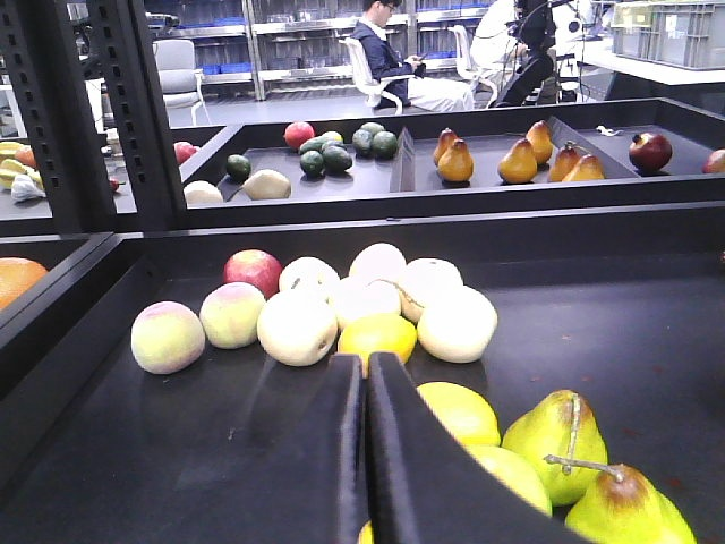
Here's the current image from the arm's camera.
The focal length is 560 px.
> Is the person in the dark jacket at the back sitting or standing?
Sitting
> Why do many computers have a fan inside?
A fan moves air past hot parts such as the processor to keep them from overheating.
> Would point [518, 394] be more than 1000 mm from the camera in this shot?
No
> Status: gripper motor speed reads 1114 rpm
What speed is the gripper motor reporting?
1114 rpm
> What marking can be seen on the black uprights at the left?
They have a row of holes or slots running along them.
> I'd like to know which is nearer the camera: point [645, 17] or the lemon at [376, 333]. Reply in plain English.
The closer one is the lemon at [376, 333].
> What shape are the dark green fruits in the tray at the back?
Rounded ovals
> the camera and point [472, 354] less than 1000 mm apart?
Yes
